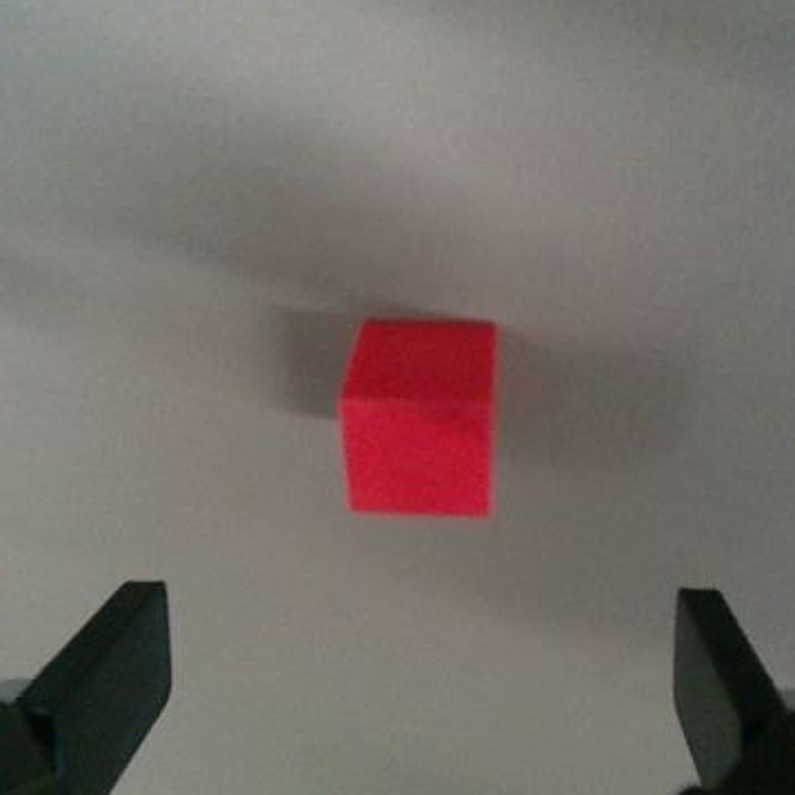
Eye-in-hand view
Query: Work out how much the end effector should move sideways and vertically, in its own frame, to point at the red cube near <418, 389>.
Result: 0.1 inches to the left and 1.8 inches up
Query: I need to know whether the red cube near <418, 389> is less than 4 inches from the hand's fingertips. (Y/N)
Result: Y
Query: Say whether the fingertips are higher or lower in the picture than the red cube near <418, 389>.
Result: lower
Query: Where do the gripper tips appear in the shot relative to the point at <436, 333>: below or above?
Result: below
